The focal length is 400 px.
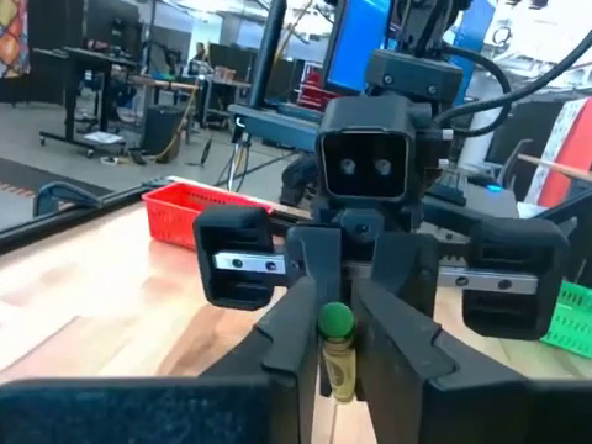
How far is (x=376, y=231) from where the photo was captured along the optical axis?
0.677 ft

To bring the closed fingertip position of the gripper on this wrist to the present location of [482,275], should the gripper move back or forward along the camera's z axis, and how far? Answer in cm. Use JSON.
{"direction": "forward", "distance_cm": 8.2}

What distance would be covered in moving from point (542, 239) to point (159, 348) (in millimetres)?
285

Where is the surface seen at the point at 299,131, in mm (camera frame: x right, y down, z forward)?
(9, -240, 1060)

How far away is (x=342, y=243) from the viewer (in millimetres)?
205

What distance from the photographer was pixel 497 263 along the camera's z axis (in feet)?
0.635

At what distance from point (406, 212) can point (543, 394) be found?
0.183m

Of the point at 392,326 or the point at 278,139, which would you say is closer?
the point at 392,326

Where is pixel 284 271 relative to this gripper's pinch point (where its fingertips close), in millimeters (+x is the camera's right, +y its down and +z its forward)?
(-17, 7, 108)

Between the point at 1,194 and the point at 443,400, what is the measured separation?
310.0 centimetres

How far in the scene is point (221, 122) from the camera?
5.271m

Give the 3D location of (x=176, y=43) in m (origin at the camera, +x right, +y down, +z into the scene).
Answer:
(-1.438, -2.157, 4.839)

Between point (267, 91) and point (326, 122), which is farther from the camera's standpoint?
point (267, 91)

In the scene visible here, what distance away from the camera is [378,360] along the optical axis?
81 millimetres

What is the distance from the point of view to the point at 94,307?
358mm

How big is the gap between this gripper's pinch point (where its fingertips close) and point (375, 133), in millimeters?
104

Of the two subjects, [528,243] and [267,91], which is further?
[267,91]

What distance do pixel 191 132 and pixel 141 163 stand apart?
1469 millimetres

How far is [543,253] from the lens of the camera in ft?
0.596

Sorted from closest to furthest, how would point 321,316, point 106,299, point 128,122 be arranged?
point 321,316
point 106,299
point 128,122

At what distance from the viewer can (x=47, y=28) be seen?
4593 millimetres

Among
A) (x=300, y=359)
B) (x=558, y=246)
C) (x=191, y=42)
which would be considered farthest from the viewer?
(x=191, y=42)

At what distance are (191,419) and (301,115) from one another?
1.193 meters

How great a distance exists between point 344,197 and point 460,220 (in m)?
0.712

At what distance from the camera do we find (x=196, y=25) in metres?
4.803

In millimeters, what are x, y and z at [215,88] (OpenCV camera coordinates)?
(-1030, -1709, 5117)

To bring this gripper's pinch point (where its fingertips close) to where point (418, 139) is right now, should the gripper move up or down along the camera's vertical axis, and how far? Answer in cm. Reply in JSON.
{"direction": "up", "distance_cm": 6.1}
